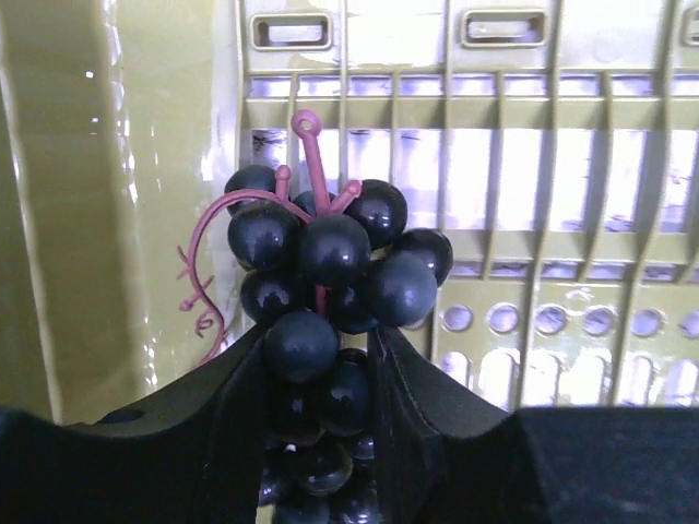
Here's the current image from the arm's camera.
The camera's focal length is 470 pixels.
Can you tell me which is farther away, the surface at x=581, y=45 or the surface at x=612, y=468? -> surface at x=581, y=45
Is the surface at x=246, y=349 in excess of 150 millimetres from the lens? (Y/N) -> N
Roughly how far is the surface at x=85, y=383 from the surface at x=307, y=432 in the actual scene in millimetres? Leave out the unit. -> 84
Compute the norm of the vector from the surface at x=322, y=490 to the surface at x=581, y=45. Use millimetres. Leave out the unit. -> 150
For my depth test, please say which of the surface at x=233, y=408 and the surface at x=307, y=432 is the farther object. -> surface at x=307, y=432
What's the depth to the surface at x=322, y=490 in millimetres? Leave out the unit. -> 136
Need depth of the surface at x=85, y=383 from the camera. Use millimetres. Leave out the unit. -> 160
how far the surface at x=612, y=468 from the surface at x=246, y=349
Use millimetres. Leave out the unit. -> 90
